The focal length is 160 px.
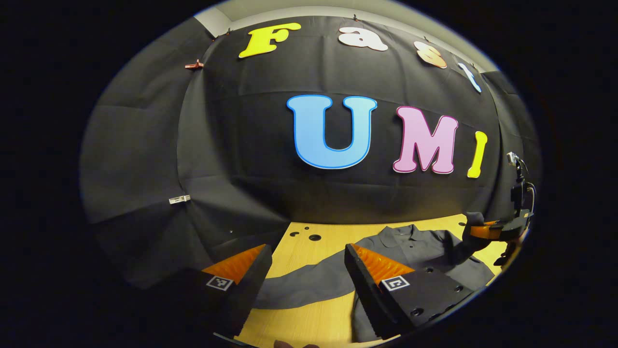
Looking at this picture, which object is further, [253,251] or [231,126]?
[231,126]

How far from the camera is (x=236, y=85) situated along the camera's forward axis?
1.592 feet

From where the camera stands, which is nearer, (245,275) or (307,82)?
(245,275)

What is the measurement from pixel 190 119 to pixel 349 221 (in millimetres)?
888

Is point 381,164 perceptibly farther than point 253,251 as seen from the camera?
Yes

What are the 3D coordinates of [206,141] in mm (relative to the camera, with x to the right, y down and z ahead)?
(-434, -176, 539)

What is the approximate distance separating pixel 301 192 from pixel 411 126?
0.552 meters

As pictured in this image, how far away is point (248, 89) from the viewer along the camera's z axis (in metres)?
0.491

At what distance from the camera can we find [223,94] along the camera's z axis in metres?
0.496

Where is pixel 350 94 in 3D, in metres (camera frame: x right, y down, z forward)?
(0.152, -0.349, 0.477)

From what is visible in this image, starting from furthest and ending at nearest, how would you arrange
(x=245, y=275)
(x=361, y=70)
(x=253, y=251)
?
1. (x=361, y=70)
2. (x=253, y=251)
3. (x=245, y=275)

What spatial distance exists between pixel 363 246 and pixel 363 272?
1.703 ft

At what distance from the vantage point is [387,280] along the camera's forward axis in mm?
65

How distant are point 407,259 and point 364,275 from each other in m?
0.504

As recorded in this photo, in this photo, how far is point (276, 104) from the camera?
1.667 ft

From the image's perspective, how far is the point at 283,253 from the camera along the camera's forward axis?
0.491m

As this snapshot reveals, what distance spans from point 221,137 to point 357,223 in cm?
75.7

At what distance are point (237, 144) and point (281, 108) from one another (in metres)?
0.242

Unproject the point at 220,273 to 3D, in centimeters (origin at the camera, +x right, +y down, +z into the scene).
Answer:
(-6.2, 7.6, 7.5)

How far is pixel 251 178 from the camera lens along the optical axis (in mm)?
624

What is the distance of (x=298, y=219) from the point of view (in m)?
0.704

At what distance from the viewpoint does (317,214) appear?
26.85 inches

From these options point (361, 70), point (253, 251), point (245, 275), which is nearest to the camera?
point (245, 275)
